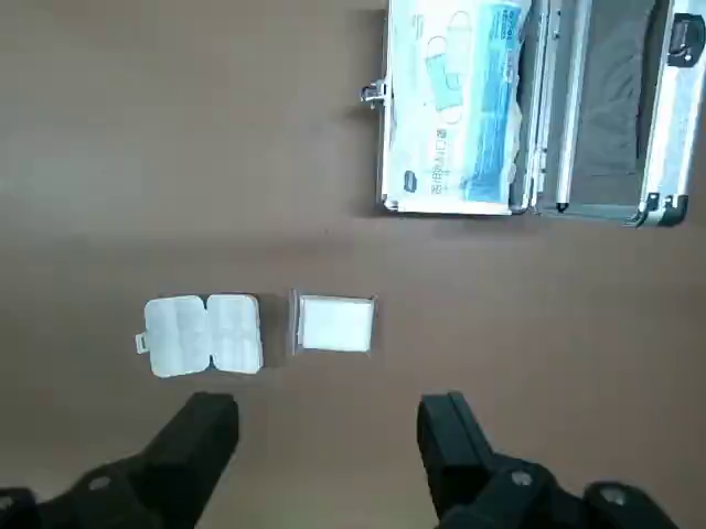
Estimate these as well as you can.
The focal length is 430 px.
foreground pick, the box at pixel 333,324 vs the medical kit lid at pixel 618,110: medical kit lid
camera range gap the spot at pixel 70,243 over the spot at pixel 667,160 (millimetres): 281
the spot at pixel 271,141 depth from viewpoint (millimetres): 560
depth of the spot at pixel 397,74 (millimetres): 453
